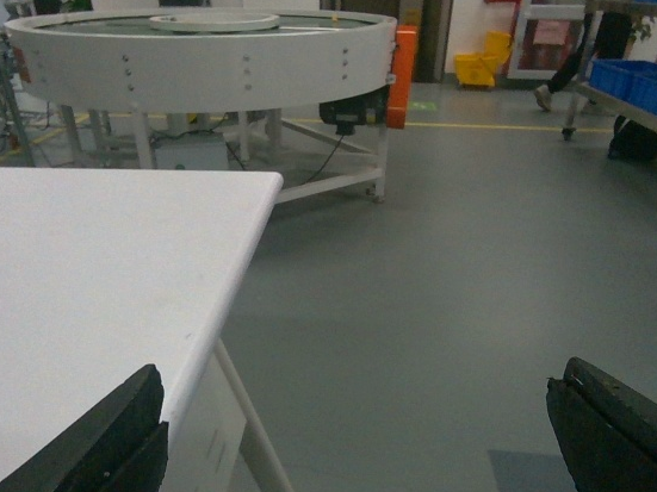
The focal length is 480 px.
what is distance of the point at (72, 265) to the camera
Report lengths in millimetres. Approximately 481 mm.
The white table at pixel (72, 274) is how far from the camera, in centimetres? About 46.5 cm.
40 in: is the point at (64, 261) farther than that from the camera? No.
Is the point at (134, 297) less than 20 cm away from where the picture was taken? No.
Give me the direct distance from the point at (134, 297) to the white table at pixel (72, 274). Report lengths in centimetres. 8.5 cm
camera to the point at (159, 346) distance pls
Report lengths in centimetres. About 37.2 cm from the camera.
